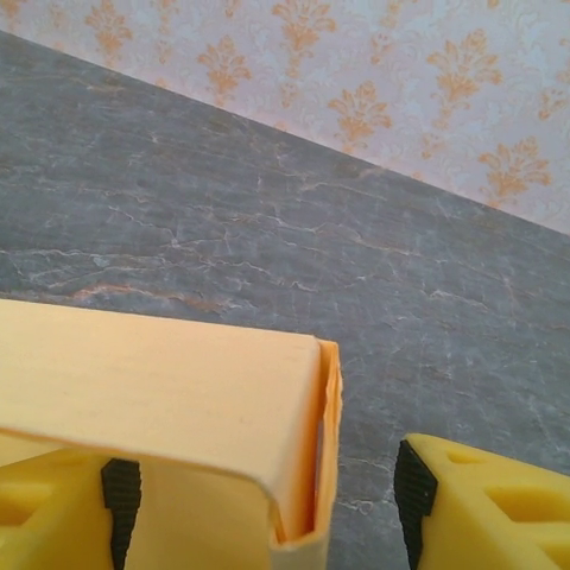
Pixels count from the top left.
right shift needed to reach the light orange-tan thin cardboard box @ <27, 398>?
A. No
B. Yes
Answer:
A
